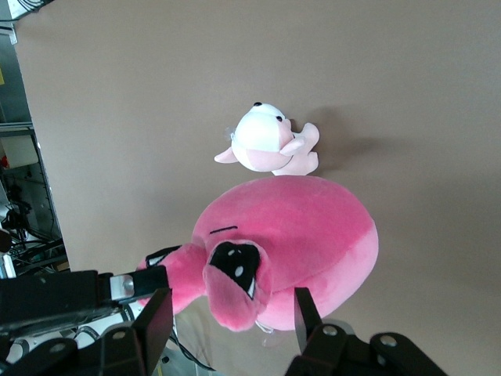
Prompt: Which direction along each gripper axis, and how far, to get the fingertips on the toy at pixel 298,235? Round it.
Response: 4 centimetres to the right; 2 centimetres up; 5 centimetres forward

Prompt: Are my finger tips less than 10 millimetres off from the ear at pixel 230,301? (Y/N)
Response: N

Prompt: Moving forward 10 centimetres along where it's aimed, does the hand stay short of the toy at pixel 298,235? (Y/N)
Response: N

